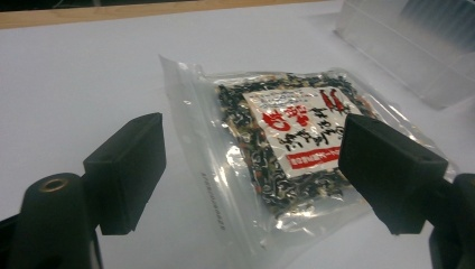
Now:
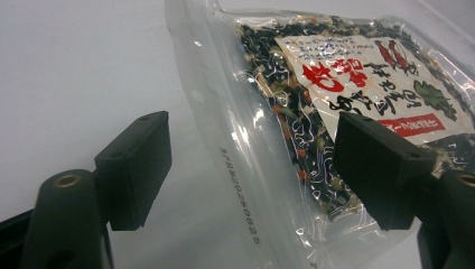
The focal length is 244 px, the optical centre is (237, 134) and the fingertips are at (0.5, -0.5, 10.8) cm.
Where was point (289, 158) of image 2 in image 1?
[249, 178]
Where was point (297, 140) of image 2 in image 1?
[255, 166]
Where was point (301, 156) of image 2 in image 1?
[258, 176]
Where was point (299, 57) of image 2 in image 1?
[260, 107]
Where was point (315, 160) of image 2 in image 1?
[267, 179]
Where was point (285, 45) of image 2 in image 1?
[249, 98]
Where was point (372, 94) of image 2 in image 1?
[312, 131]
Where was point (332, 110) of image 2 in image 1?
[280, 144]
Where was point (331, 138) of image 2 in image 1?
[279, 163]
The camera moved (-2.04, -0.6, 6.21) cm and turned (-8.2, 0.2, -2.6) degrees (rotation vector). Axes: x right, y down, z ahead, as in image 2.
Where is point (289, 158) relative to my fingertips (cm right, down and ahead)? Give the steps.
In image 1: (249, 178)
Lens distortion: small
Without the rotation = (249, 178) rotated by (8.2, -0.2, 2.6) degrees = (247, 143)
Disparity in x = 247 - 289 = -42 px
Pixels from centre = 247 - 237 = 10 px
Depth = (focal length * move right - pixels from centre * move ahead) / disparity = (244 * (-2.04) - 10 * 6.21) / (-42) = (-497.76 - 62.1) / (-42) = -559.86 / (-42) = 13.3 cm
Right of the camera = (x - centre x) * depth / focal length = (289 - 237) * 13.3 / 244 = 2.8 cm
Down from the camera = (y - centre y) * depth / focal length = (158 - 134) * 13.3 / 244 = 1.3 cm
From the fingertips = (right, down, depth) - fingertips = (2.8, 1.3, 13.3) - (0.5, -0.5, 10.8) = (2.3, 1.8, 2.5) cm
Would closing now pinch that exact spot? no
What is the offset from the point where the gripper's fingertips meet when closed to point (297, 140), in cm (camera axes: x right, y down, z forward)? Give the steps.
In image 1: (255, 166)
Lens distortion: small
Without the rotation = (255, 166) rotated by (8.2, -0.2, 2.6) degrees = (253, 132)
Disparity in x = 253 - 297 = -44 px
Pixels from centre = 253 - 237 = 16 px
Depth = (focal length * move right - pixels from centre * move ahead) / disparity = (244 * (-2.04) - 16 * 6.21) / (-44) = (-497.76 - 99.36) / (-44) = -597.12 / (-44) = 13.6 cm
Right of the camera = (x - centre x) * depth / focal length = (297 - 237) * 13.6 / 244 = 3.3 cm
Down from the camera = (y - centre y) * depth / focal length = (140 - 134) * 13.6 / 244 = 0.3 cm
From the fingertips = (right, down, depth) - fingertips = (3.3, 0.3, 13.6) - (0.5, -0.5, 10.8) = (2.8, 0.8, 2.8) cm
Would closing now pinch that exact spot? no
